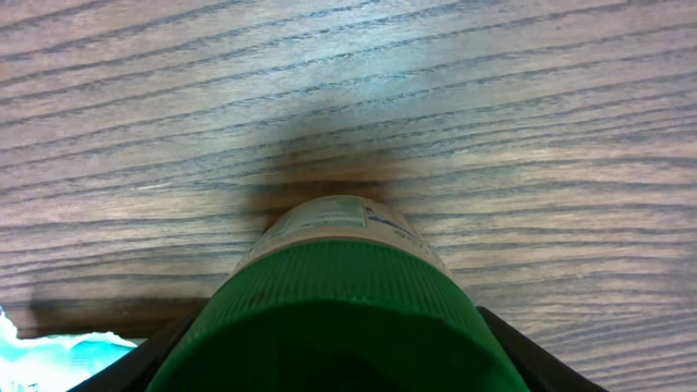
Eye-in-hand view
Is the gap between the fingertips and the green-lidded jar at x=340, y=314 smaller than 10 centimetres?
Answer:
Yes.
